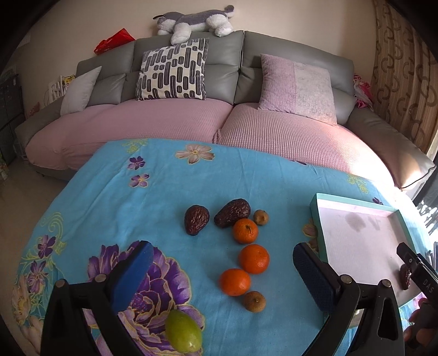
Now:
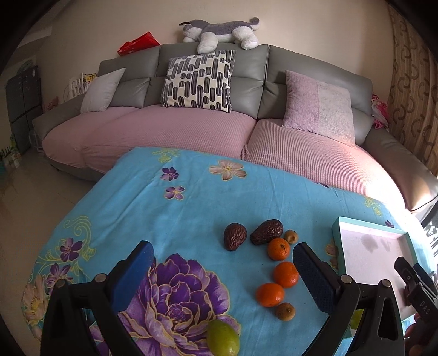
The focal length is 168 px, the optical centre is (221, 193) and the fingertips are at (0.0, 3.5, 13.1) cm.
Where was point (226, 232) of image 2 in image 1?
[186, 215]
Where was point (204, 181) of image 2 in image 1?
[170, 167]
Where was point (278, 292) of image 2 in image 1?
[244, 279]
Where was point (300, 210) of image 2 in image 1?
[272, 189]
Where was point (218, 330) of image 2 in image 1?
[174, 322]
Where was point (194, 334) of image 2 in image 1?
[156, 326]
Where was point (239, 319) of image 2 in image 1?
[202, 310]
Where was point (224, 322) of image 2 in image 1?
[185, 313]
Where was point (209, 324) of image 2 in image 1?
[168, 315]
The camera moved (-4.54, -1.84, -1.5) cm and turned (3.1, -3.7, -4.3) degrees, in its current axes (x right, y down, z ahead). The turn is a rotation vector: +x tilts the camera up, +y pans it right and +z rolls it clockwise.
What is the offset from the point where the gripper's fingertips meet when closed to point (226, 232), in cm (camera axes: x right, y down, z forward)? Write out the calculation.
Same point in image 1: (186, 215)
Lens distortion: small
Corrected for the turn = (186, 215) rotated by (-3.1, 3.7, 4.3) degrees = (195, 222)
Parallax in x = 195 - 226 = -31 px
Pixels from centre = 195 - 221 = -26 px
Depth = (focal length · move right - pixels from centre · move ahead) / parallax = (168 · (-4.54) - (-26) · (-1.5)) / (-31) = (-762.72 - 39) / (-31) = -801.72 / (-31) = 25.9 cm
Right of the camera ≈ 0.8 cm
Down from the camera ≈ 6.2 cm
From the fingertips = (right, down, depth) - fingertips = (0.8, 6.2, 25.9) - (0.0, 3.5, 13.1) = (0.8, 2.7, 12.8) cm
Between the fingers? no
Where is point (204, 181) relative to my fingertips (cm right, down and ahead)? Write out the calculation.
Same point in image 1: (170, 167)
Lens distortion: too large to triangulate
Estimated depth ≈ 35.8 cm
Right of the camera ≈ -3.7 cm
Down from the camera ≈ -2.4 cm
From the fingertips = (right, down, depth) - fingertips = (-3.7, -2.4, 35.8) - (0.0, 3.5, 13.1) = (-3.7, -5.9, 22.7) cm
Between the fingers? no
